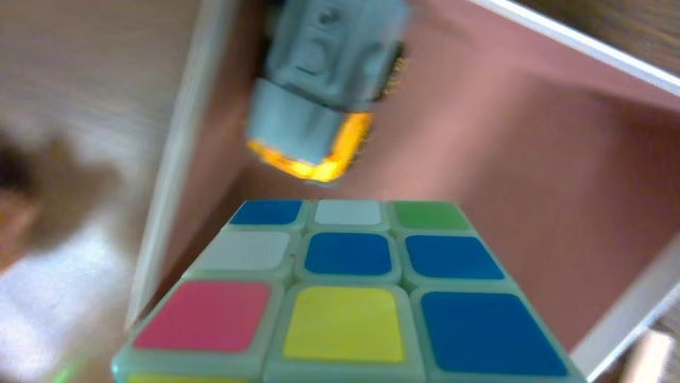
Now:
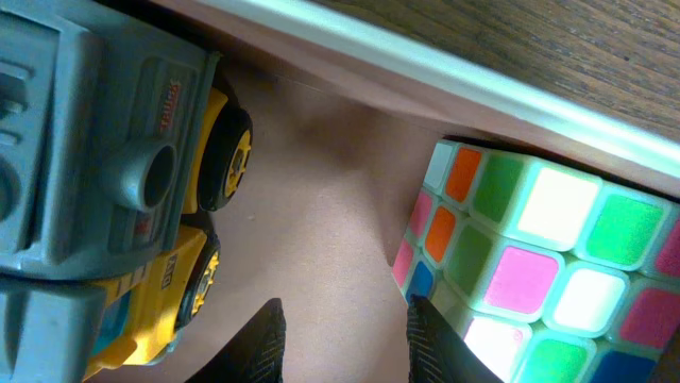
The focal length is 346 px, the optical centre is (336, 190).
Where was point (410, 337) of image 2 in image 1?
on the gripper
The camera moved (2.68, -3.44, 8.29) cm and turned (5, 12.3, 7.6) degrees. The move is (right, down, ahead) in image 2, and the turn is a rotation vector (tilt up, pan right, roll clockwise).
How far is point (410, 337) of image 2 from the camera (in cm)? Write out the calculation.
Match in image 1: it moves with the camera, so can't triangulate
Estimated depth ≈ 7.2 cm
